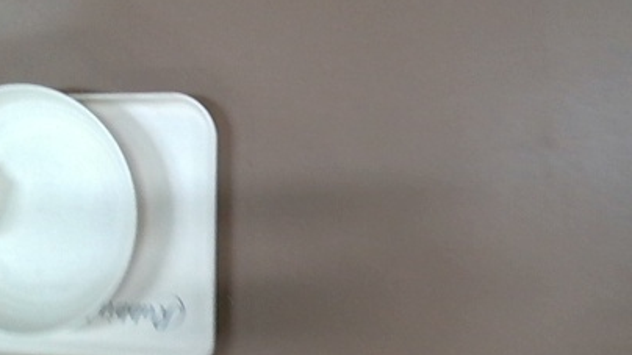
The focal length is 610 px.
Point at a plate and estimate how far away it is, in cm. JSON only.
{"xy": [44, 254], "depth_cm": 49.5}
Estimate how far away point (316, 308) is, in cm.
45.7
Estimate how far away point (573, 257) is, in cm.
42.0
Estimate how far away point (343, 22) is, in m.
0.447
